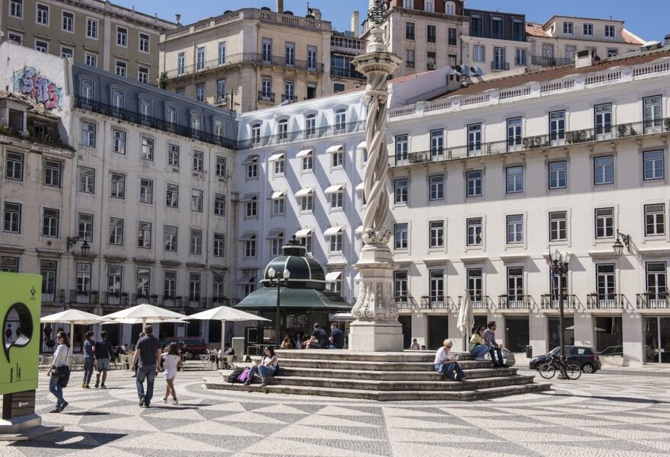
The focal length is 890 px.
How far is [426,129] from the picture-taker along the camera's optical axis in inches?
1992

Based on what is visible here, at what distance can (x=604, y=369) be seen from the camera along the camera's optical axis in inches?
1560

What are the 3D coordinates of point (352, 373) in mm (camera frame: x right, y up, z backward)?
(403, -3412, -20844)

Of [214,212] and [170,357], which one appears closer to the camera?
[170,357]

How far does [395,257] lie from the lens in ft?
166

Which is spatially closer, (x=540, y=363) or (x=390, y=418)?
(x=390, y=418)

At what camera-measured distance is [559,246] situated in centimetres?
4528

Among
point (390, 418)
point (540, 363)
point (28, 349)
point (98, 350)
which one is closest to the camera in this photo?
point (28, 349)

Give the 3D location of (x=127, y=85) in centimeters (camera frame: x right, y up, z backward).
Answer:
(-1230, 846, -5253)

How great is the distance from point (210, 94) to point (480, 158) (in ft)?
84.3

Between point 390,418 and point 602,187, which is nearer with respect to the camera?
point 390,418

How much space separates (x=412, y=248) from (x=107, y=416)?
34387mm

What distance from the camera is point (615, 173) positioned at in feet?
144

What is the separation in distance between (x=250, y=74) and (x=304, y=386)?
46045 millimetres

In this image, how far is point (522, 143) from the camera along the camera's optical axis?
46.9 m

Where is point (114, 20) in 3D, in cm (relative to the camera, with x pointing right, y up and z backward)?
(-1713, 1619, -6888)

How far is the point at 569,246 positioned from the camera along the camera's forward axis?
4488cm

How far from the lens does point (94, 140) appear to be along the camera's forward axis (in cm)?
4903

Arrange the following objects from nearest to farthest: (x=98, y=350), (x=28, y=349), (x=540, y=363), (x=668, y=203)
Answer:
(x=28, y=349), (x=98, y=350), (x=540, y=363), (x=668, y=203)

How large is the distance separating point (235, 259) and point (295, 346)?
2143 cm

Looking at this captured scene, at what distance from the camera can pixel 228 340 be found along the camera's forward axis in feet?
181

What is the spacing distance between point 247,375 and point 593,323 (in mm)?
26260

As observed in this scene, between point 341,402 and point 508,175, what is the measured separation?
30.4m
